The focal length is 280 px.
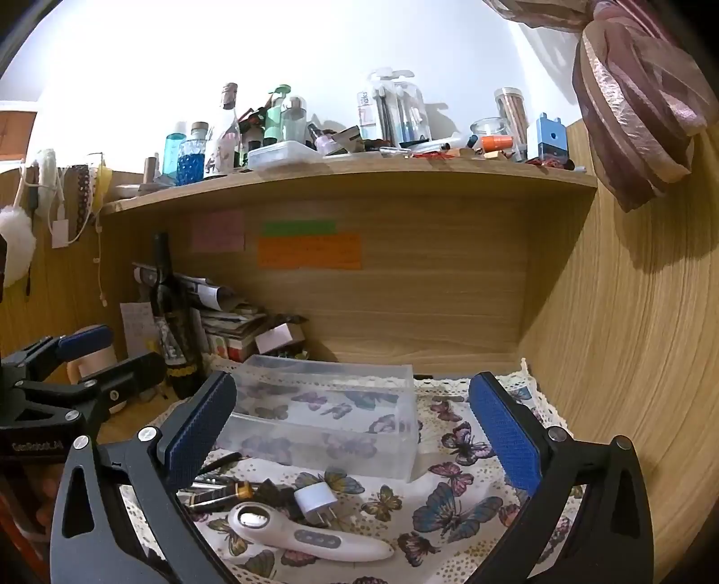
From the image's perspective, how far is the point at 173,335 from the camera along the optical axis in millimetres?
384

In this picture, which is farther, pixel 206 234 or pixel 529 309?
pixel 206 234

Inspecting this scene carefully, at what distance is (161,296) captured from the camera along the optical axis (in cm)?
37.8

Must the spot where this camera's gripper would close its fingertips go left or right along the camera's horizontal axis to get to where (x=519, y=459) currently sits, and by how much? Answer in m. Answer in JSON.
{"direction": "right", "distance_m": 0.050}

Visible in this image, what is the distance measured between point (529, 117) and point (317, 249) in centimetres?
48.2

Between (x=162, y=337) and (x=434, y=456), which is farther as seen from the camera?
(x=162, y=337)

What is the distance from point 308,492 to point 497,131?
0.50m

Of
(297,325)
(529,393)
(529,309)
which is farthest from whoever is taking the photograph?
(297,325)

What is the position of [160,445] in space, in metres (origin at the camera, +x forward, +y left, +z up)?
(0.058, 0.056, -0.043)

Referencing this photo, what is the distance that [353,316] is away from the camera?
527 millimetres

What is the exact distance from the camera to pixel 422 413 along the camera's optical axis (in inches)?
15.22

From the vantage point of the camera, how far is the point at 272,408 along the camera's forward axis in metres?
0.41

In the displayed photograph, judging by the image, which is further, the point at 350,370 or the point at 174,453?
the point at 350,370

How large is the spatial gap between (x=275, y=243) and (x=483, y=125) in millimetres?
423

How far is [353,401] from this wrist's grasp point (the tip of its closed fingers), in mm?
329

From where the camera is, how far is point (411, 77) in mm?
374

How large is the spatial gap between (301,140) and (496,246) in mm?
378

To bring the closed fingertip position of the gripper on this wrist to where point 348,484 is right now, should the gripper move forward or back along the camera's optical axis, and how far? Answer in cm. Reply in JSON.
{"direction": "forward", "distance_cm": 13.1}

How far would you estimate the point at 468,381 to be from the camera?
1.446 feet

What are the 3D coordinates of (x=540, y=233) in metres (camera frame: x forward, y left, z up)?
(0.382, -0.318, 0.108)

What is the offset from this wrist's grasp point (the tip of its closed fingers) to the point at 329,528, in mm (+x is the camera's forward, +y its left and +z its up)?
(72, 24, -190)

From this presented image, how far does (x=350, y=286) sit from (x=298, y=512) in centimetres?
38.6

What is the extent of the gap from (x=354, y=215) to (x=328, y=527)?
1.531 feet

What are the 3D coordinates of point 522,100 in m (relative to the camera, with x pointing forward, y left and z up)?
(0.314, -0.289, 0.335)

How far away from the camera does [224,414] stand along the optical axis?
0.09m

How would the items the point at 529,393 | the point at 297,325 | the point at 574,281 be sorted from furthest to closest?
the point at 297,325 → the point at 529,393 → the point at 574,281

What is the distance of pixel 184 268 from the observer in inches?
22.24
